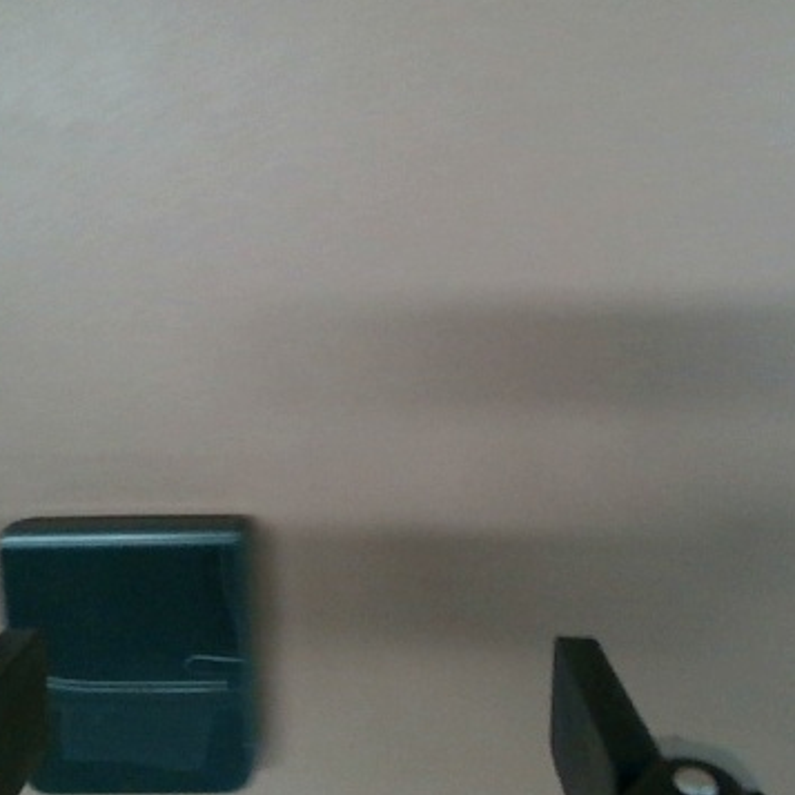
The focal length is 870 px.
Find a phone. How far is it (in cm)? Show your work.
Position in the image: (125, 653)
Edge pixels: (124, 518), (135, 794)
Span in pixels = √((135 - 124)² + (794 - 518)²) = 276 px
True span ≈ 8.6 cm
Depth = focal length · true span / span in pixels = 870 · 8.6 / 276 = 27.1 cm
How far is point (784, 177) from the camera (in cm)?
24.1
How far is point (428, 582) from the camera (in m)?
0.262
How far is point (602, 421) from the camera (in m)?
0.253
